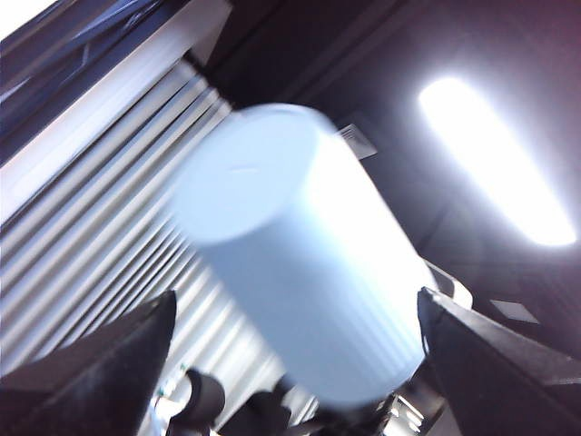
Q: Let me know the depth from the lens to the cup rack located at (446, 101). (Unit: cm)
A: There isn't a cup rack in this view.
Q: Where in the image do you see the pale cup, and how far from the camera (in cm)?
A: (290, 246), 15 centimeters
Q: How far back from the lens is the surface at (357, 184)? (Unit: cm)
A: 16 centimeters
